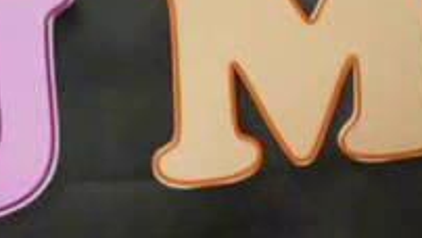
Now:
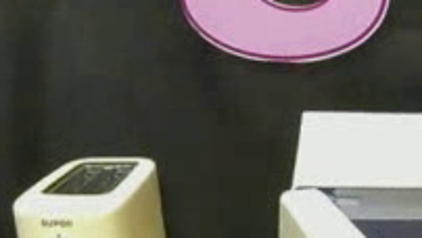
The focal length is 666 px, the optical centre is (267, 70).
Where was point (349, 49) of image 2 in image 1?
[21, 205]
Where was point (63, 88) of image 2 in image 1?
out of view
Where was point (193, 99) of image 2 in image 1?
out of view
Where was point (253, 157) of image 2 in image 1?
out of view
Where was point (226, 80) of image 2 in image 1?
out of view
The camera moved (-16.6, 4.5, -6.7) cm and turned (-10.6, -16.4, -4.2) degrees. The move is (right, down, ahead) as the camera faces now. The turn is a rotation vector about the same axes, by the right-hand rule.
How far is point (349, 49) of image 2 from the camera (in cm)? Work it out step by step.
Match in image 1: (21, 205)
Lens distortion: too large to triangulate
Depth ≈ 79.4 cm
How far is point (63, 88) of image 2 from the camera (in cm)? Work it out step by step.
Match in image 1: out of view, so can't triangulate
Depth ≈ 81.6 cm
